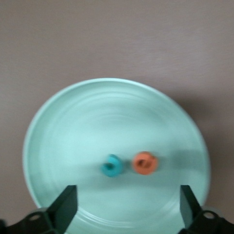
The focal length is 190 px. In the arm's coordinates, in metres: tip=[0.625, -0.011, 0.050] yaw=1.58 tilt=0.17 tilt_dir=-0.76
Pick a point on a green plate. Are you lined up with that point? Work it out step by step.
Green plate: at (57, 112)
Spot straight below the gripper: (136, 168)
Offset right in the picture ≈ -0.084 m
Offset up in the picture ≈ 0.062 m
Picture right, in the arm's axes = (cos(yaw), sin(yaw)) = (cos(1.58), sin(1.58)) = (-0.009, 1.000)
Picture up, in the arm's axes = (-sin(yaw), cos(yaw)) = (-1.000, -0.009)
Move = offset right × picture right + offset up × picture up = -0.084 × (-0.009, 1.000) + 0.062 × (-1.000, -0.009) = (-0.061, -0.085) m
Goal = tip + move = (0.625, -0.011) + (-0.061, -0.085) = (0.564, -0.096) m
Distance to move = √((-0.061)² + (-0.085)²) = 0.105 m
Lined up (within 0.02 m)? 0.105 ≥ 0.02, so no
